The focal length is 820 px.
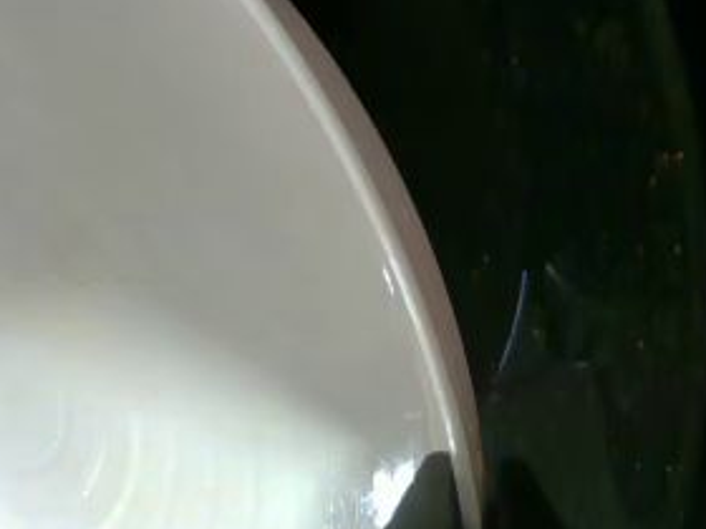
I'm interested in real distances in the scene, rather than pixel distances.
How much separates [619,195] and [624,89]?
1.8 cm

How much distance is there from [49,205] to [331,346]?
0.166ft

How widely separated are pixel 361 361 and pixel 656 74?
2.60 inches

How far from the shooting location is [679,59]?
0.12 metres

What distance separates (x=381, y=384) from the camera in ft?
0.40

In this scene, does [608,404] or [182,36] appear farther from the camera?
[608,404]

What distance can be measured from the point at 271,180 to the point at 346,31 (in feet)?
0.11

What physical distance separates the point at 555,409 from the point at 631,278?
0.03 m

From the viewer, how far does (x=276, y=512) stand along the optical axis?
0.13 meters

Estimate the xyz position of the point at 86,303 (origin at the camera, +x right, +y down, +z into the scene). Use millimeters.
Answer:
(-41, 6, 138)

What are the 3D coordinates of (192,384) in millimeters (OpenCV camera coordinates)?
(-24, 18, 134)

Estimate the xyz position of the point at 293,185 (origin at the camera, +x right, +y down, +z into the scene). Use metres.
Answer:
(-0.008, -0.012, 0.121)

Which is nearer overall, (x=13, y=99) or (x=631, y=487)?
(x=13, y=99)

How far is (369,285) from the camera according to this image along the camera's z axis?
0.393 ft

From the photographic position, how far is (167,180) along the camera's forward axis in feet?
0.42

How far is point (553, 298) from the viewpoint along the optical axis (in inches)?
5.69

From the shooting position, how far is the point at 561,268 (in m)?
0.14

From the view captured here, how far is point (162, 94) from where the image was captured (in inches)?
4.90

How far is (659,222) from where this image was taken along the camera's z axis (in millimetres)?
135

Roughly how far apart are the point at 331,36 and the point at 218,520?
8.1 centimetres
